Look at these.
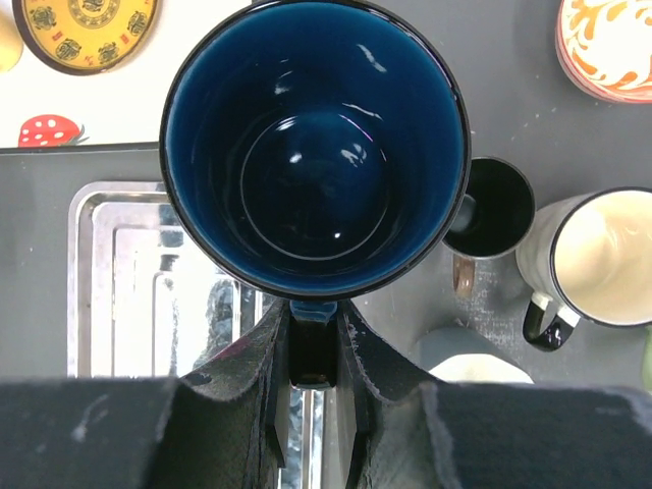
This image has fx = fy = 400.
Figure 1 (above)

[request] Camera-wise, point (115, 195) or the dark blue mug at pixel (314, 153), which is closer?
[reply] dark blue mug at pixel (314, 153)
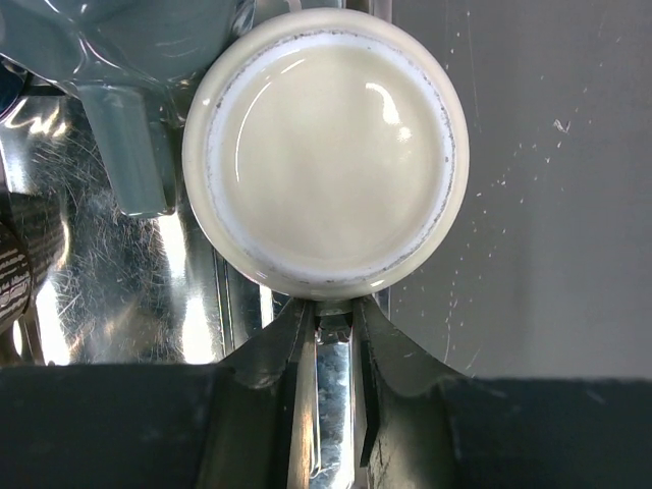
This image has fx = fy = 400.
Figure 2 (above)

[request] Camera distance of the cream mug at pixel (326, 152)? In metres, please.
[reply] 0.111
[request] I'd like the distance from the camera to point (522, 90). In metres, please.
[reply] 0.223
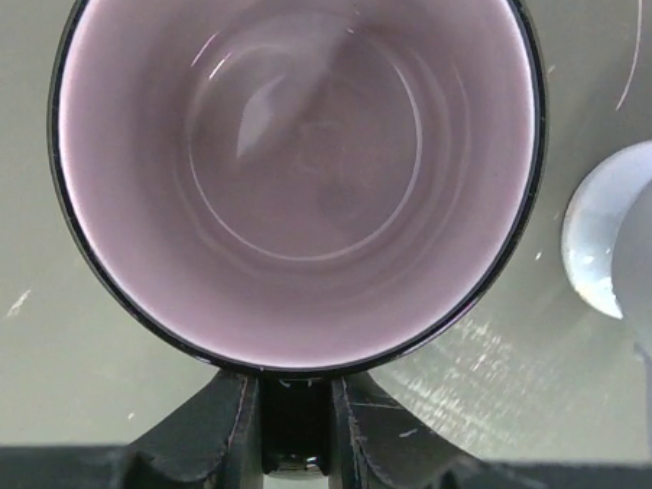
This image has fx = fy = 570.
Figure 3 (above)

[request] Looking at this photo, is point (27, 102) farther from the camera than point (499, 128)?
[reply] Yes.
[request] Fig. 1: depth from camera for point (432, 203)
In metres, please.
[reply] 0.124
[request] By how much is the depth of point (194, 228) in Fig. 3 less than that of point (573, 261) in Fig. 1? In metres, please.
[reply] 0.197
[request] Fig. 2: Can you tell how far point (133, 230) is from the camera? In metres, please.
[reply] 0.183
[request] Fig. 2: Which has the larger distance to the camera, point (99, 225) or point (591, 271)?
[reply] point (591, 271)
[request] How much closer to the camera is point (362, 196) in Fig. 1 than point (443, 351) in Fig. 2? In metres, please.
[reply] 0.090
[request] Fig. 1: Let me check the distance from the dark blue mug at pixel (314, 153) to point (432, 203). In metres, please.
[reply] 0.053
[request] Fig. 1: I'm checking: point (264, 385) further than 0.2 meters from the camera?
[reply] No.
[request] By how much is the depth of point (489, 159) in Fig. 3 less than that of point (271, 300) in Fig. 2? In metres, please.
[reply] 0.097
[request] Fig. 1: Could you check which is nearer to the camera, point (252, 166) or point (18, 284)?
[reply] point (252, 166)
